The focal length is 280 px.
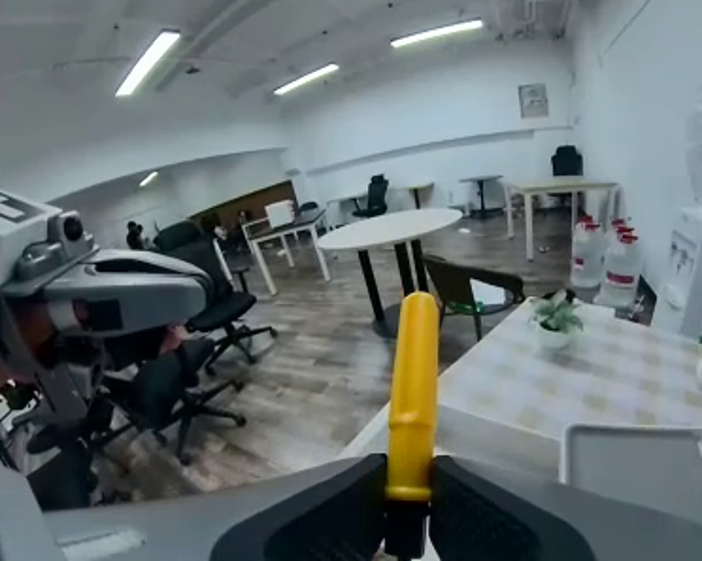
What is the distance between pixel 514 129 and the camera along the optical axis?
4053 mm

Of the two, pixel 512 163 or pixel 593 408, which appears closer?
pixel 593 408

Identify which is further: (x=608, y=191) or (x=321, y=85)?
(x=321, y=85)

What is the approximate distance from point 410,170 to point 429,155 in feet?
1.532

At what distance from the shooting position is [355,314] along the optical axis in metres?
2.524

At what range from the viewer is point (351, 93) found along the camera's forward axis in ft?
17.028

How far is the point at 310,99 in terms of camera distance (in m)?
5.634

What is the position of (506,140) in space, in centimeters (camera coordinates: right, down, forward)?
(250.0, -246.1, 420.1)

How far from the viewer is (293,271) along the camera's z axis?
4.371m

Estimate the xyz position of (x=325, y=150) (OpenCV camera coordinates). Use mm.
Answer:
(-594, -2740, 5985)

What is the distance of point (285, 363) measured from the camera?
2086 mm

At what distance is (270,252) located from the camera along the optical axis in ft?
19.935

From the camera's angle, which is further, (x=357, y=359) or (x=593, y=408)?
(x=357, y=359)

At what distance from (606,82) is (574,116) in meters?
1.904

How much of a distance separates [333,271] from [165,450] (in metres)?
2.793

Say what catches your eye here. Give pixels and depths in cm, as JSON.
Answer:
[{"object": "yellow-handled screwdriver", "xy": [412, 380], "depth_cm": 10.6}]

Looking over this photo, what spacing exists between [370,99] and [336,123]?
86.9 cm

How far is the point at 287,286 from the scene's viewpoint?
12.305 feet
